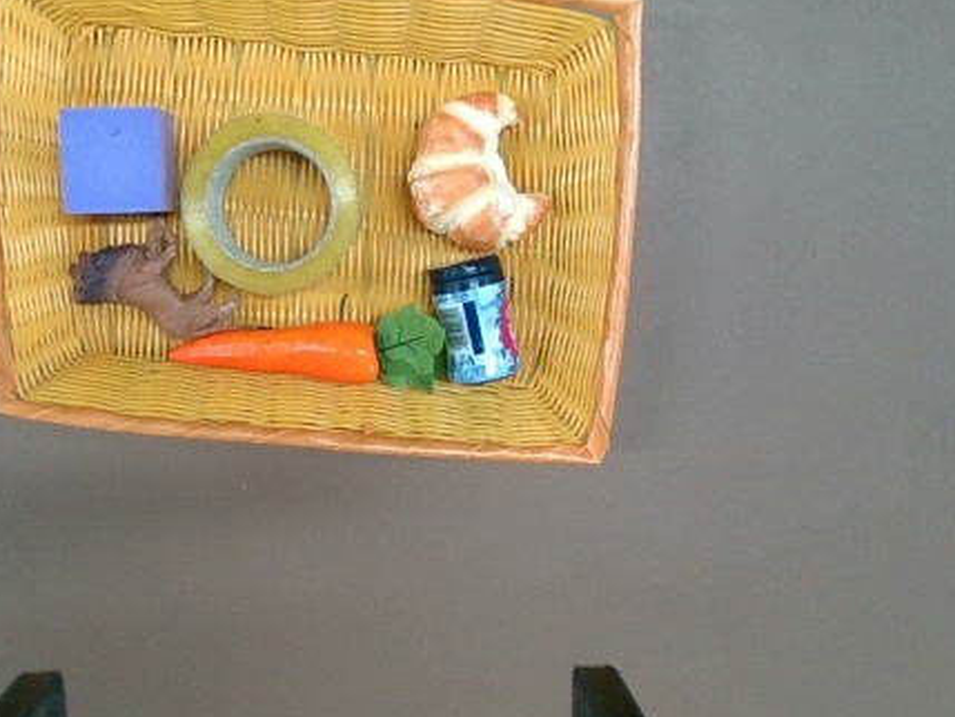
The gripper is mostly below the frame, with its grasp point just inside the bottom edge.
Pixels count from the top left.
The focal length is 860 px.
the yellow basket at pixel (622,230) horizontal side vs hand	right
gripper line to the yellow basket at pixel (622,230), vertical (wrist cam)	10 cm up
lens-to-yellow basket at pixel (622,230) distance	52 cm
